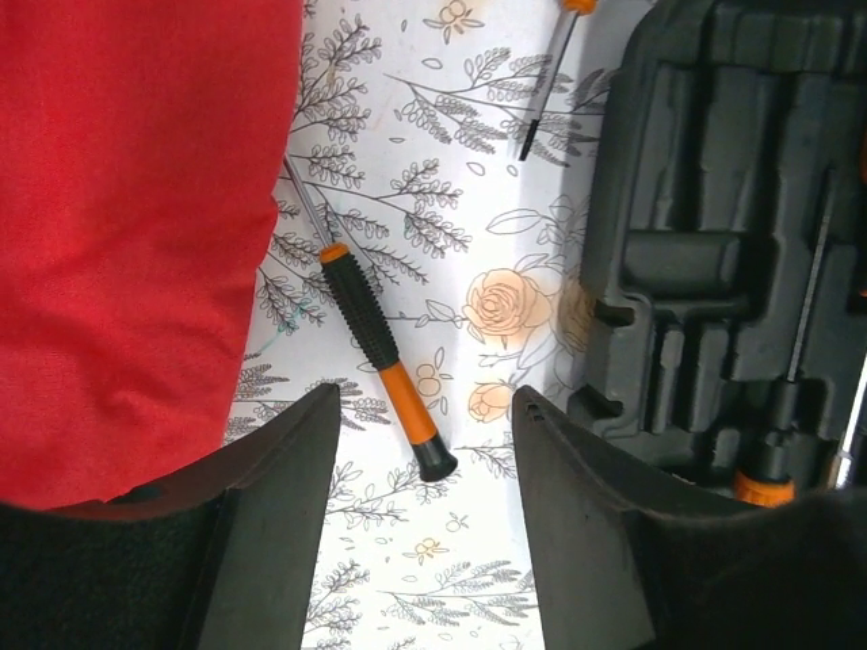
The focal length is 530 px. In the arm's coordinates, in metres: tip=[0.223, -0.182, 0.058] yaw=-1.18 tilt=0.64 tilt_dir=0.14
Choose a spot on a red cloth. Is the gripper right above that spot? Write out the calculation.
Red cloth: at (145, 111)
Going straight down, the gripper lands at: (404, 354)
Gap right in the picture ≈ -0.071 m
Gap up in the picture ≈ 0.078 m
Picture right, in the arm's axes = (cos(yaw), sin(yaw)) = (cos(-1.18), sin(-1.18)) = (0.381, -0.925)
Picture up, in the arm's axes = (-sin(yaw), cos(yaw)) = (0.925, 0.381)
Move = gap right * picture right + gap up * picture up = -0.071 * (0.381, -0.925) + 0.078 * (0.925, 0.381) = (0.045, 0.095) m
Target = tip + move = (0.223, -0.182) + (0.045, 0.095) = (0.268, -0.087) m
Distance to move = sqrt(0.045^2 + 0.095^2) = 0.105 m
Lined up (within 0.02 m)? 0.105 >= 0.02, so no
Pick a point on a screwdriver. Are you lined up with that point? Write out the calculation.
Screwdriver: at (347, 283)
Going straight down, the gripper lands at: (404, 354)
Gap right in the picture ≈ -0.019 m
Gap up in the picture ≈ 0.027 m
Picture right, in the arm's axes = (cos(yaw), sin(yaw)) = (cos(-1.18), sin(-1.18)) = (0.381, -0.925)
Picture up, in the arm's axes = (-sin(yaw), cos(yaw)) = (0.925, 0.381)
Move = gap right * picture right + gap up * picture up = -0.019 * (0.381, -0.925) + 0.027 * (0.925, 0.381) = (0.018, 0.028) m
Target = tip + move = (0.223, -0.182) + (0.018, 0.028) = (0.241, -0.154) m
Distance to move = sqrt(0.018^2 + 0.028^2) = 0.033 m
Lined up (within 0.02 m)? 0.033 >= 0.02, so no
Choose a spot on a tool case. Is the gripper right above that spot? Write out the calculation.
Tool case: at (736, 114)
Going straight down, the gripper lands at: (404, 354)
Gap right in the picture ≈ 0.107 m
Gap up in the picture ≈ 0.081 m
Picture right, in the arm's axes = (cos(yaw), sin(yaw)) = (cos(-1.18), sin(-1.18)) = (0.381, -0.925)
Picture up, in the arm's axes = (-sin(yaw), cos(yaw)) = (0.925, 0.381)
Move = gap right * picture right + gap up * picture up = 0.107 * (0.381, -0.925) + 0.081 * (0.925, 0.381) = (0.116, -0.068) m
Target = tip + move = (0.223, -0.182) + (0.116, -0.068) = (0.339, -0.250) m
Distance to move = sqrt(0.116^2 + (-0.068)^2) = 0.134 m
Lined up (within 0.02 m)? 0.134 >= 0.02, so no
